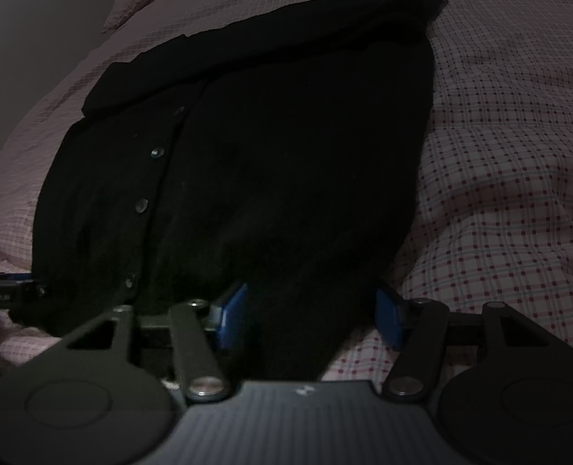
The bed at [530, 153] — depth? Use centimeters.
The camera sees the bed at [530, 153] at a depth of 13.5 centimeters.
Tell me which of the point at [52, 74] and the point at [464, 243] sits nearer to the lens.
Comparing how far the point at [52, 74] and the point at [464, 243] are from the camera, the nearer is the point at [464, 243].
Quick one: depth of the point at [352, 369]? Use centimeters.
The range from the camera to the point at [352, 369] is 14.7 centimeters.
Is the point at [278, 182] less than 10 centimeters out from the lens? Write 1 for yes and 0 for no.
0
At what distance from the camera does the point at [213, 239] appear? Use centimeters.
Seen from the camera, the point at [213, 239] lies at a depth of 21.5 centimeters.
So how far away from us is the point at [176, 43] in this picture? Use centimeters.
In this image, the depth of the point at [176, 43] is roughly 47.7 centimeters.
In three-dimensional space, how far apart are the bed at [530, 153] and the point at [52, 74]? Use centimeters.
Between the bed at [530, 153] and the point at [52, 74], the distance is 239.4 centimeters.
